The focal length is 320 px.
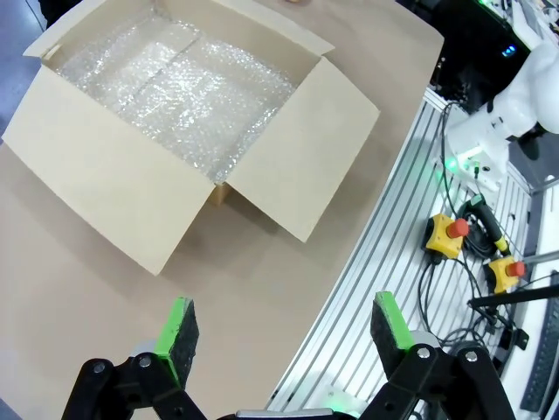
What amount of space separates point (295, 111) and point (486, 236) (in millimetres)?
632

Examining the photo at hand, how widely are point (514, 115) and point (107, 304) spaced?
857 millimetres

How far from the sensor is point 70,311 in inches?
14.26

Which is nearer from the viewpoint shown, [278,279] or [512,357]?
[278,279]

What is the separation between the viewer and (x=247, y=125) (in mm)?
482

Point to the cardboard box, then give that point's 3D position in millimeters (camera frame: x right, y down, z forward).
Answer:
[175, 113], at (-163, -159, 463)

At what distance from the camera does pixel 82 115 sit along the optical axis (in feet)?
1.114

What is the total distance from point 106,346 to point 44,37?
0.497 m

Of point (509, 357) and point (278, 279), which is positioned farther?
point (509, 357)

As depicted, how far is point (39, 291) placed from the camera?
14.03 inches

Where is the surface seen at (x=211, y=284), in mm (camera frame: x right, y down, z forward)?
(-91, 95, 417)

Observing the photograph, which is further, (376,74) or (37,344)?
(376,74)

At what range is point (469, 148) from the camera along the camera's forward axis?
0.702 metres

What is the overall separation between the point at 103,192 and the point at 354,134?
338 millimetres

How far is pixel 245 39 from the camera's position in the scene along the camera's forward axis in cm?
48.0

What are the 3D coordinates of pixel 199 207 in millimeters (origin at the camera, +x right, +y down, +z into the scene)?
(-89, -8, 346)

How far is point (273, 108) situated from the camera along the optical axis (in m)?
0.500

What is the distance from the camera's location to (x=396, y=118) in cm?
55.9
